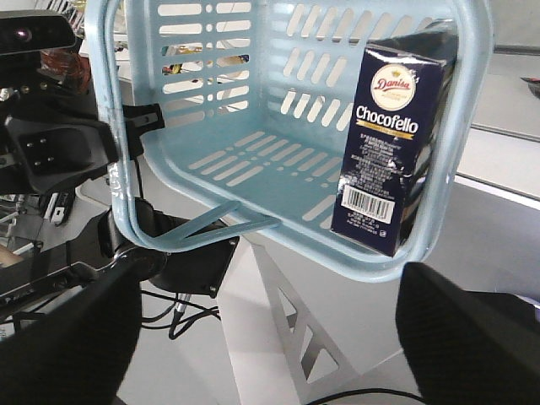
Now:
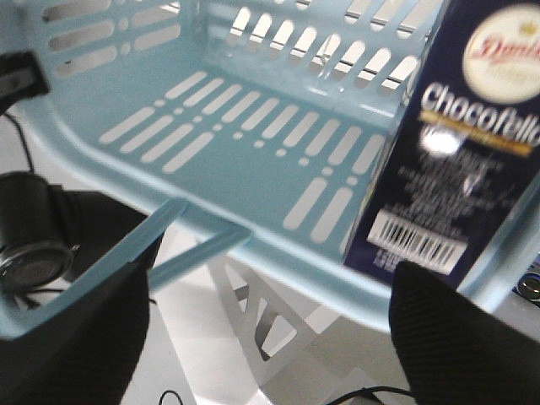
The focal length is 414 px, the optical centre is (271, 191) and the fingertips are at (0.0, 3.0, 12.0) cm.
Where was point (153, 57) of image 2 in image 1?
[229, 120]
